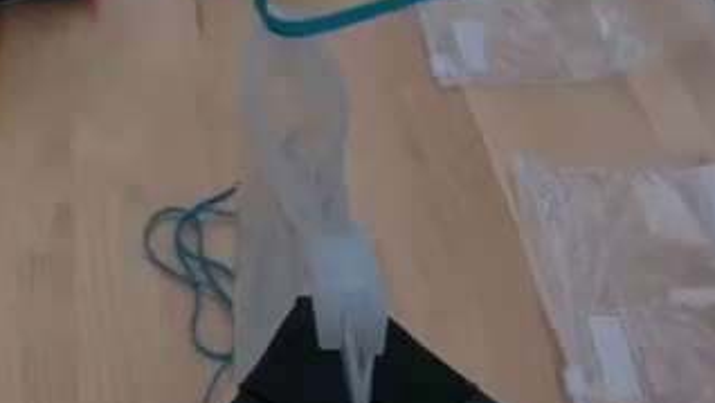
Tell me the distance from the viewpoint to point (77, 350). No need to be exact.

35cm, roughly.

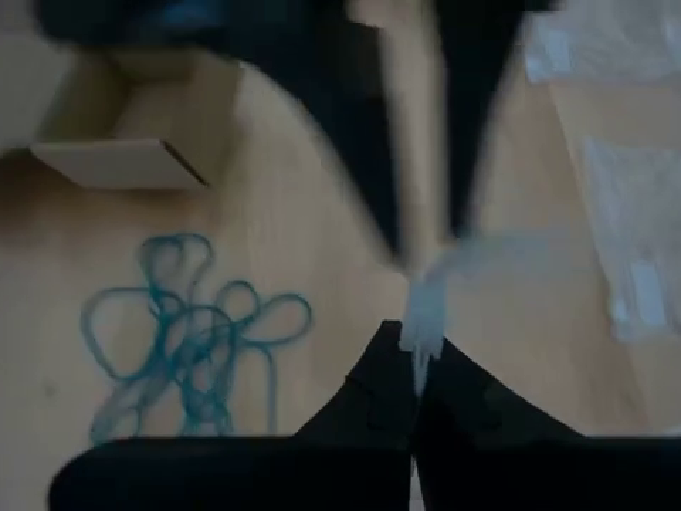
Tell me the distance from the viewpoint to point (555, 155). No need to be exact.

36cm, roughly.

